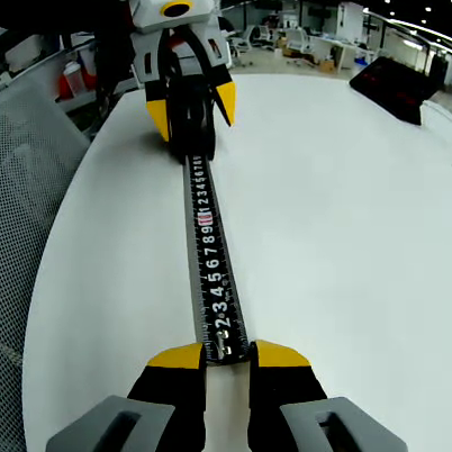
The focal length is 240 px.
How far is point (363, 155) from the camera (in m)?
0.244
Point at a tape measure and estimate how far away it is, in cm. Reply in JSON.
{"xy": [217, 307], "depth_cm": 13.4}
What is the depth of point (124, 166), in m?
0.252
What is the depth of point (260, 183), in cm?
21.3
